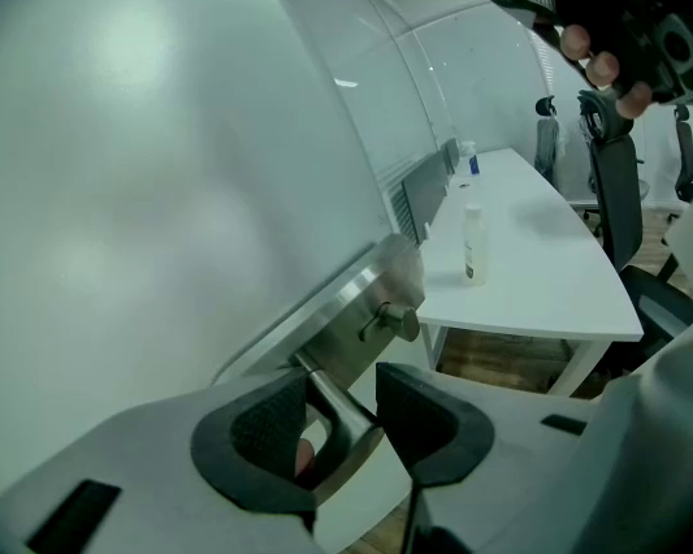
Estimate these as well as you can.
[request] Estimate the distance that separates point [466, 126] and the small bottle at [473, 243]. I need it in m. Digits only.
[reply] 2.042
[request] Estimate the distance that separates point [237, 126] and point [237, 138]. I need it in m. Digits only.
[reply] 0.030
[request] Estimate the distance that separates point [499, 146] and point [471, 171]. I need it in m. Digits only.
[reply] 0.980
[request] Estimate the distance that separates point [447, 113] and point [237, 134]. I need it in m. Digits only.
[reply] 2.268
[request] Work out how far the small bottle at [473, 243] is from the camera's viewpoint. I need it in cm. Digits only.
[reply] 36.8
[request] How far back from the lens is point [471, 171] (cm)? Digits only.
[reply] 105.7
